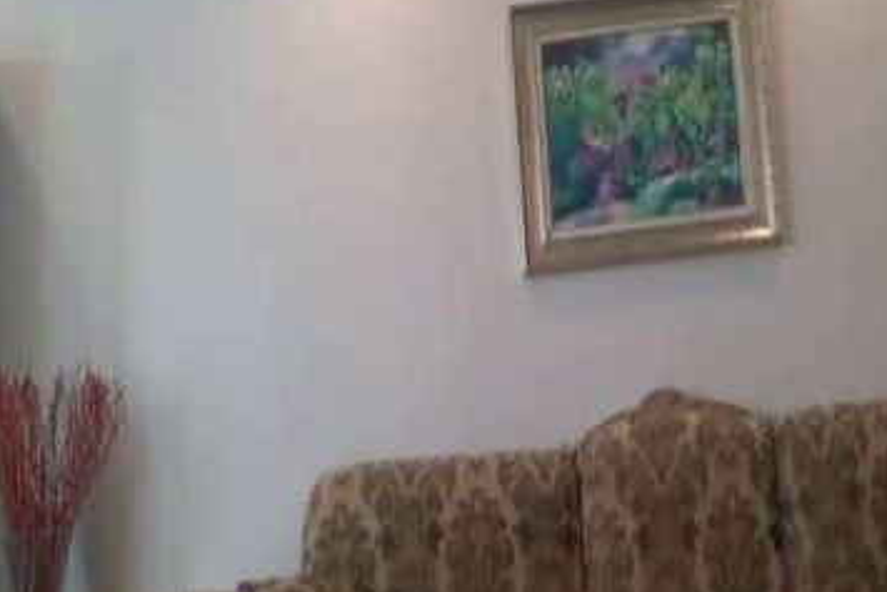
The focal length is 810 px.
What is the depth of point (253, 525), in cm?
250.8
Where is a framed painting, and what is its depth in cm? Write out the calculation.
Pixel: (640, 88)
Endpoints: (522, 138), (768, 114)
Apparent size = √((768 - 522)² + (138 - 114)²) = 247 px
Physical size ≈ 78.6 cm
Depth = focal length × physical size / apparent size = 810 × 78.6 / 247 = 257.8 cm
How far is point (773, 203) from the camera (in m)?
2.558
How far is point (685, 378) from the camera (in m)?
2.520
